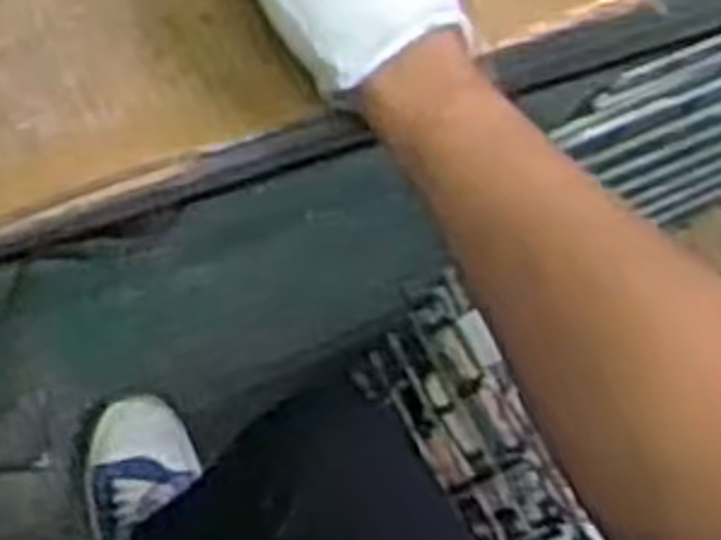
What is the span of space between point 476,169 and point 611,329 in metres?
0.070

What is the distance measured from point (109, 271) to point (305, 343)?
18.3 centimetres

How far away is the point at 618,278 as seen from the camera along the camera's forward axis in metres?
0.513

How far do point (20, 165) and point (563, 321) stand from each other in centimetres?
20.2

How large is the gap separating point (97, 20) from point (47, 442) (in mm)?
756

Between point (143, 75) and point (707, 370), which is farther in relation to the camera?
point (143, 75)

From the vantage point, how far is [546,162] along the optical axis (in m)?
0.529

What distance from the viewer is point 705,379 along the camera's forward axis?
1.642 feet

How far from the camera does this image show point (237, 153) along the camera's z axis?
22.73 inches

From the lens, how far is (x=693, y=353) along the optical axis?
50.3cm

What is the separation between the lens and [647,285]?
20.10 inches

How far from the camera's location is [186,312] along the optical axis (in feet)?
4.376

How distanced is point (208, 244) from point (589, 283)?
841mm

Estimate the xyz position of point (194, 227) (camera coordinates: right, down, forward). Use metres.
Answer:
(-0.144, -0.037, 1.328)

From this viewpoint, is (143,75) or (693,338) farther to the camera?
(143,75)

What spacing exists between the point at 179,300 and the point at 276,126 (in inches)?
30.27

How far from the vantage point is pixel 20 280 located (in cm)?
128.8

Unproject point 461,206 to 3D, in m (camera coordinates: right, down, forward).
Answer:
(0.034, -0.022, 0.536)

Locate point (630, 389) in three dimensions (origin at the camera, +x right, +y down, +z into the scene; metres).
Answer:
(0.085, 0.038, 0.510)

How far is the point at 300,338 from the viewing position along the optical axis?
135.6 centimetres
